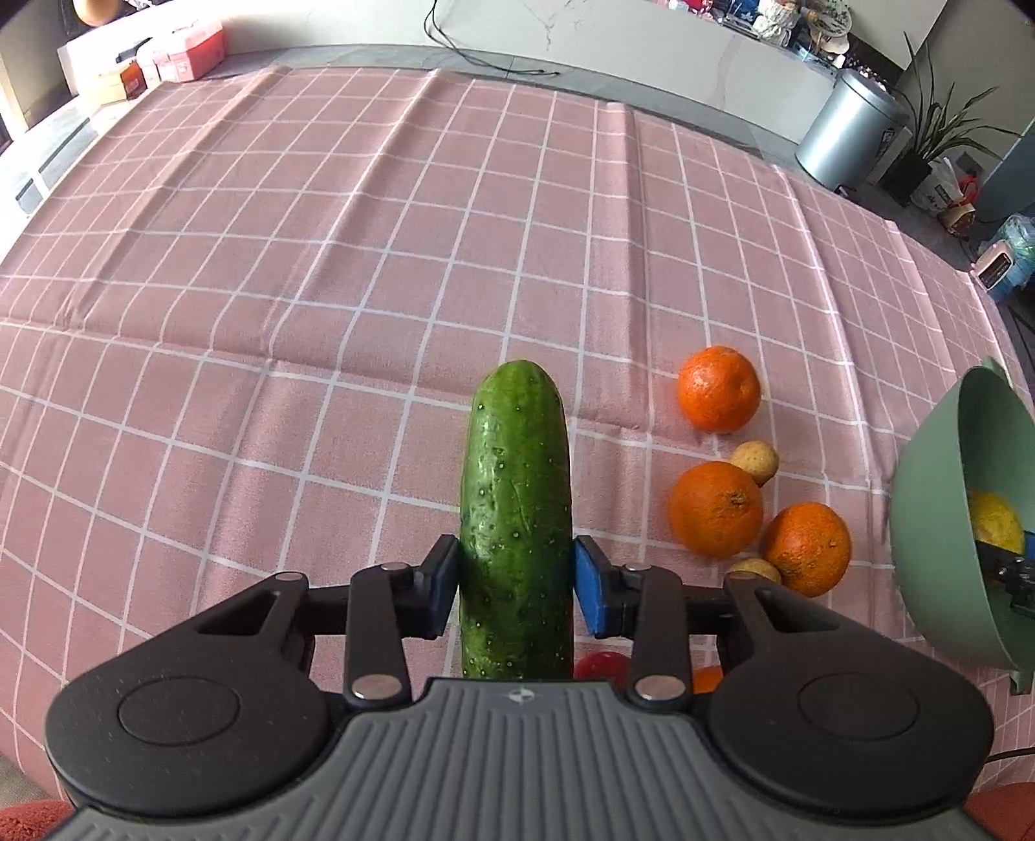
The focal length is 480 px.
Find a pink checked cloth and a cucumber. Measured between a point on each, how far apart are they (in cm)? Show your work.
Pink checked cloth: pixel (257, 314), depth ≈ 22.2 cm
Cucumber: pixel (515, 486), depth ≈ 13.4 cm
Offset in the image plane ≈ 15.8 cm
Depth offset = 22.2 - 13.4 = 8.8 cm
Distance = √(offset in the image plane² + depth offset²) = √(15.8² + 8.8²) = 18.1 cm
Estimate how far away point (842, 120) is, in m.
0.963
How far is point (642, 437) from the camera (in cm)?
22.9
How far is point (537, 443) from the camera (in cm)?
14.1
